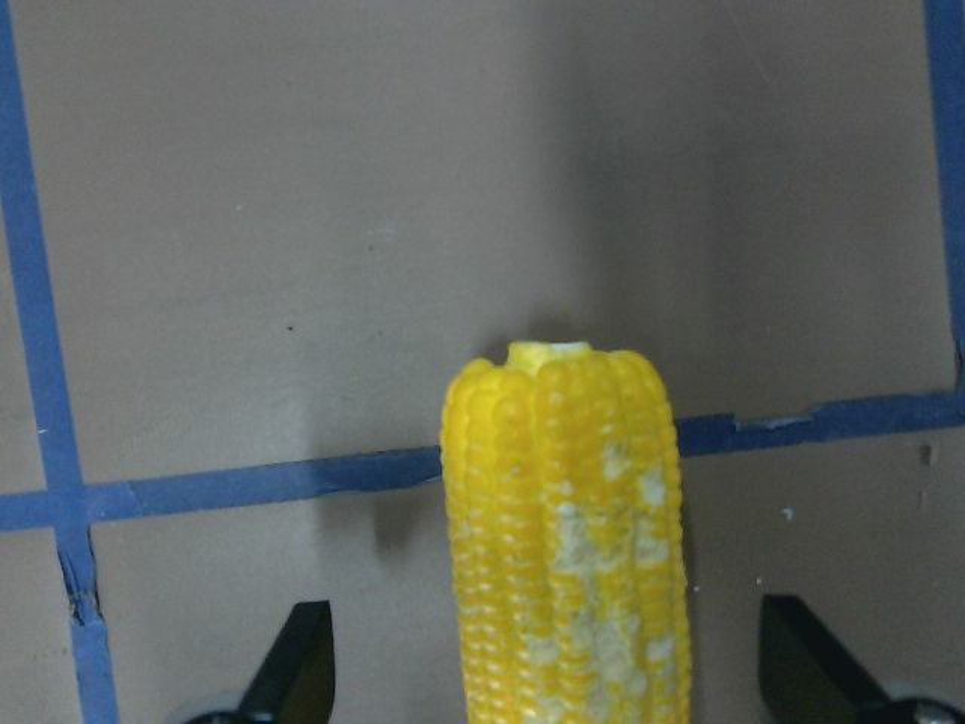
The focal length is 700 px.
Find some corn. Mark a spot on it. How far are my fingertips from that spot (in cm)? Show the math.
Where the fingertips would meet: at (540, 615), depth ≈ 16.0 cm
Corn: at (561, 463), depth ≈ 13.3 cm
Forward = object depth - fingertip depth = 13.3 - 16.0 = -2.7 cm
Right of the fingertips ≈ 0.2 cm
Down from the fingertips ≈ -3.9 cm
Distance = √(forward² + right² + down²) = √((-2.7)² + 0.2² + (-3.9)²) = 4.7 cm
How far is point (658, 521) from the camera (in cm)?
13.7
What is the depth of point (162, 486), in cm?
18.1
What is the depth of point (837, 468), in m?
0.177
